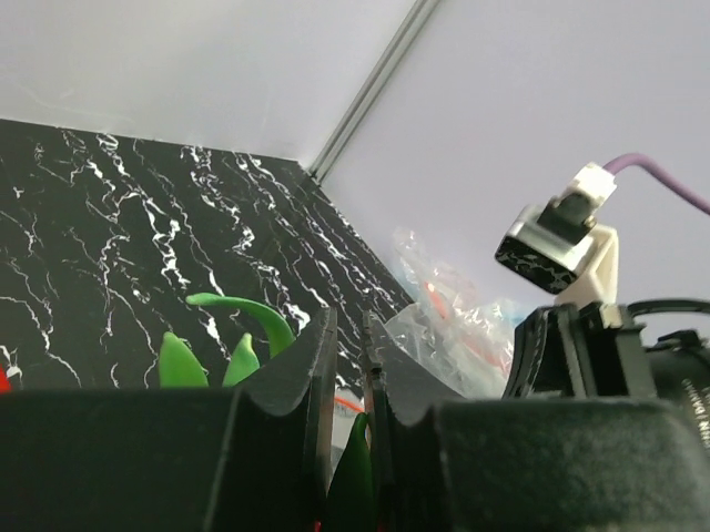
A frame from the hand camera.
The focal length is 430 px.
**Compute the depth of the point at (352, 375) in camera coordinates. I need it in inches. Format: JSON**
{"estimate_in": 21.1}

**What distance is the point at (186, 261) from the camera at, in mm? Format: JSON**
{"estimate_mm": 513}

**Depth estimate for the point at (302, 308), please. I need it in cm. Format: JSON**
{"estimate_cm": 57.1}

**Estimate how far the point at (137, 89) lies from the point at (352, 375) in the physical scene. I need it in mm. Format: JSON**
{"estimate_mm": 475}

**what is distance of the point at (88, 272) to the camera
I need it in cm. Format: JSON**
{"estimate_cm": 42.5}

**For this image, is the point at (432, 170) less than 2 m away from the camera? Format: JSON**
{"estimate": true}

